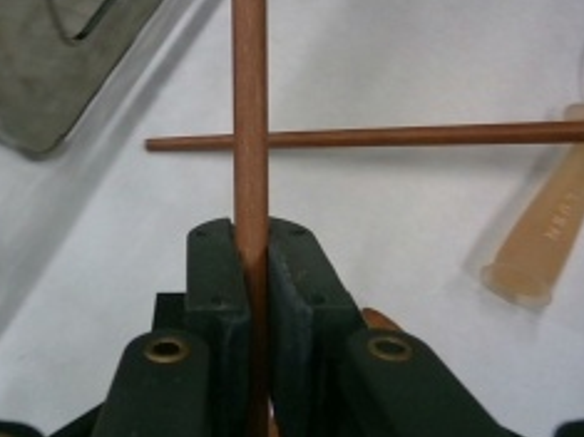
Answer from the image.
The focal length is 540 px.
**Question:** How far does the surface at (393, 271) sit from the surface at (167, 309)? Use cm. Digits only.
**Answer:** 12.0

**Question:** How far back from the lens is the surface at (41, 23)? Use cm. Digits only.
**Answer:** 16.3

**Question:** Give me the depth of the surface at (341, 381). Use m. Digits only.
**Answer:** 0.072

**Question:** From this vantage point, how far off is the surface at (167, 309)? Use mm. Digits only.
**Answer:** 85

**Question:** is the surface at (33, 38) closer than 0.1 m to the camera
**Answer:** no

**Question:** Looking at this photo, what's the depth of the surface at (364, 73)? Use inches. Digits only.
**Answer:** 8.9

